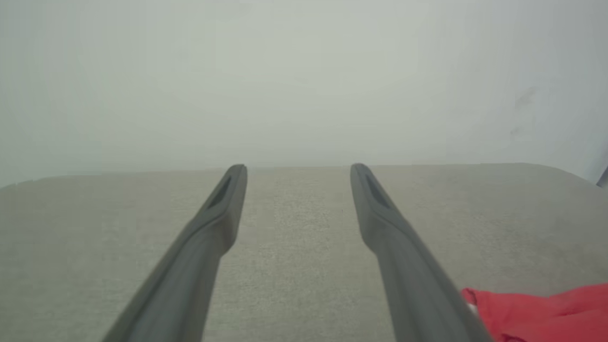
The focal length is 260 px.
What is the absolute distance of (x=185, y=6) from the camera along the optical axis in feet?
1.46

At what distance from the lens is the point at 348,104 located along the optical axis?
1.919 ft

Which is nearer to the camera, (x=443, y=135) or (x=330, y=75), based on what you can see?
(x=330, y=75)

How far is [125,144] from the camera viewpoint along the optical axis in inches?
21.53

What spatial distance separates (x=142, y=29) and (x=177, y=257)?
0.54 metres

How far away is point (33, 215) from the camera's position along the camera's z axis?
31.3cm

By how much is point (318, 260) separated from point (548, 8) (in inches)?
30.64

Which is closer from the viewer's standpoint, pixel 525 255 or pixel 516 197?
pixel 525 255

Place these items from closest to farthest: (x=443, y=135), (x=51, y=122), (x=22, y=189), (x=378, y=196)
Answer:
1. (x=378, y=196)
2. (x=22, y=189)
3. (x=51, y=122)
4. (x=443, y=135)

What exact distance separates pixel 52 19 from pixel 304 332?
62.2cm

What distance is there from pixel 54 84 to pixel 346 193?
57.4 cm

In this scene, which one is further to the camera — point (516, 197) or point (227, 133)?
point (227, 133)

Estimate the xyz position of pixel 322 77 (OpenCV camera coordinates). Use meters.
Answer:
(0.039, -0.199, 0.546)

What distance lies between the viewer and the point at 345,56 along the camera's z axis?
1.748ft

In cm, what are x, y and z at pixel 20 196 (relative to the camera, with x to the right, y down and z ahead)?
(-39.3, 3.6, 35.1)

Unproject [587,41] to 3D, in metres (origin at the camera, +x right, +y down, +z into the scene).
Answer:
(0.734, -0.332, 0.608)

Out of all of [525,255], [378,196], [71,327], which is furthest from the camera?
[525,255]

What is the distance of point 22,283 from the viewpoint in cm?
22.9

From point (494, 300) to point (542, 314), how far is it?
0.125 feet

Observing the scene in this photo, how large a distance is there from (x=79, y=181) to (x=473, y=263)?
1.764 ft

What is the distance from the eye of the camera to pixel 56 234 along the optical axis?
0.931ft

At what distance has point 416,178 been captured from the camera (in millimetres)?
447

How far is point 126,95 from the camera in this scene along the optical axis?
1.643 feet
